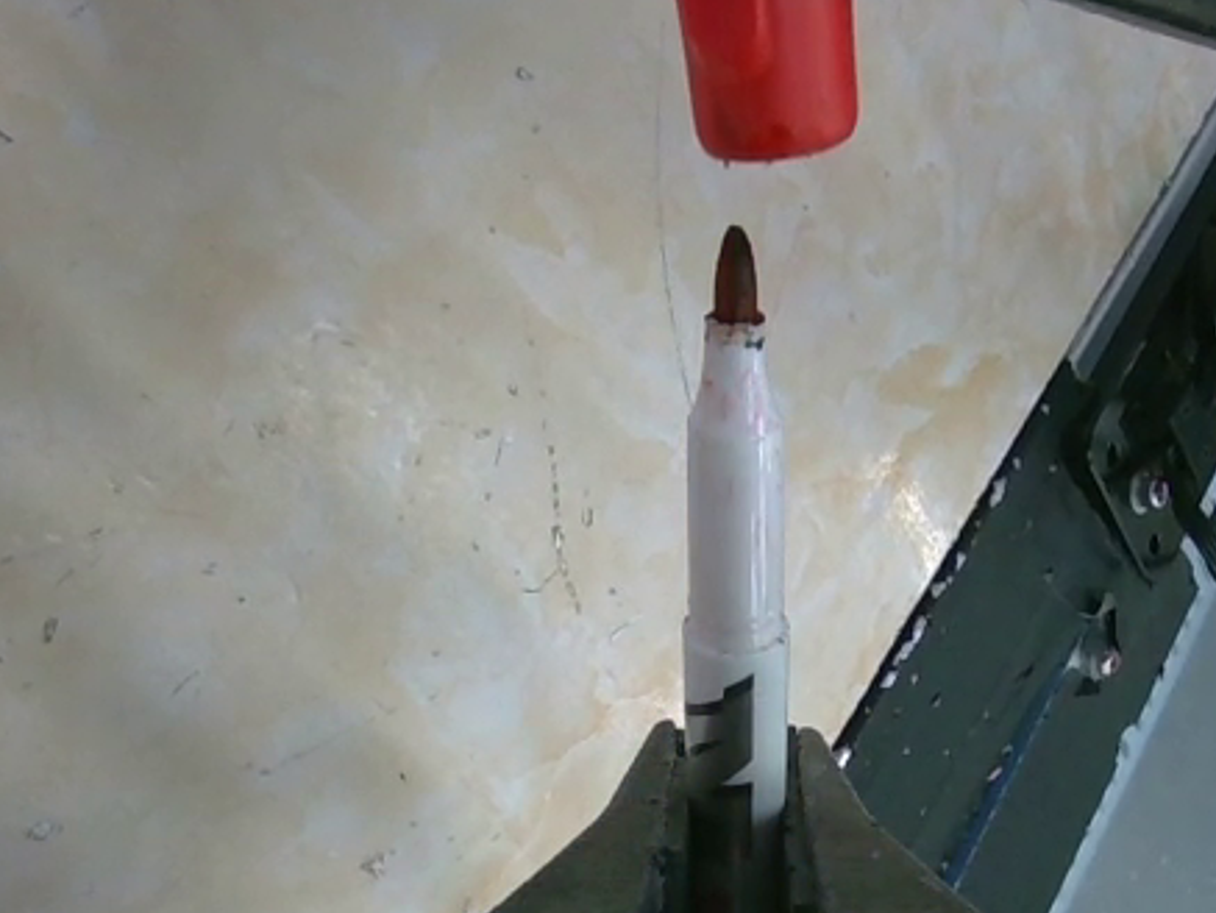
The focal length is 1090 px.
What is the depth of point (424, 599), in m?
0.19
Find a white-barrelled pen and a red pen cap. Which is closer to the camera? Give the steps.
White-barrelled pen: at (738, 649), depth: about 9.7 cm
Red pen cap: at (763, 9), depth: about 6.3 cm
Depths: 6.3 < 9.7
Closer: red pen cap
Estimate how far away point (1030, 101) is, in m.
0.29
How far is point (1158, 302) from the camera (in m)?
0.33
